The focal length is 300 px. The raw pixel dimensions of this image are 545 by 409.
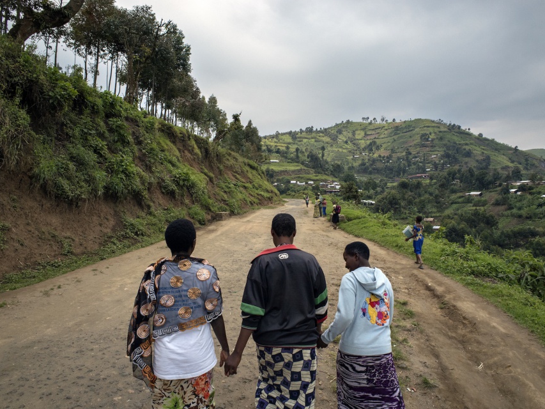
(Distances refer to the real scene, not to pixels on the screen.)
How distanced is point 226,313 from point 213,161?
68.2ft

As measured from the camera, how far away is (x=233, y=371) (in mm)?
2390

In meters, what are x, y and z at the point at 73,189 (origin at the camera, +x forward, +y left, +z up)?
(8.95, 5.86, 0.44)

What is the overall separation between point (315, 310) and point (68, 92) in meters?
11.1

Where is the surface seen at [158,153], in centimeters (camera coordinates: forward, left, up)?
(1530, 578, 257)

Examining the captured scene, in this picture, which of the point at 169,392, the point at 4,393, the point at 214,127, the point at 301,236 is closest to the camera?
the point at 169,392

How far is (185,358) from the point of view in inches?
84.5

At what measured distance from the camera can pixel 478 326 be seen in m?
5.21

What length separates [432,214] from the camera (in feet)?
189

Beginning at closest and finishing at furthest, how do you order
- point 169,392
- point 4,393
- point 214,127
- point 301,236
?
point 169,392 < point 4,393 < point 301,236 < point 214,127

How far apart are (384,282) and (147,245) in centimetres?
917

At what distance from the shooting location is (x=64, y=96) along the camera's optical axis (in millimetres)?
9701

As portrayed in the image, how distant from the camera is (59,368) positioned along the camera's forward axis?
12.0 ft

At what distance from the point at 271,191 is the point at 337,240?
91.9 feet

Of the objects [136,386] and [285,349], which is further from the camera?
[136,386]

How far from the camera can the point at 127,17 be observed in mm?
19959

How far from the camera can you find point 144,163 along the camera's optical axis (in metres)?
14.1

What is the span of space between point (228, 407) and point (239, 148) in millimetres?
48140

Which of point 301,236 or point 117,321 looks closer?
point 117,321

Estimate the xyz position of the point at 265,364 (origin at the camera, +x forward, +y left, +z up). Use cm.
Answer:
(235, 5, -125)

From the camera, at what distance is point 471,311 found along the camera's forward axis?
19.1ft

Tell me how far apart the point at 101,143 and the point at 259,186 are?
24.5 metres

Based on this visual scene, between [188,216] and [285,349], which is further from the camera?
[188,216]
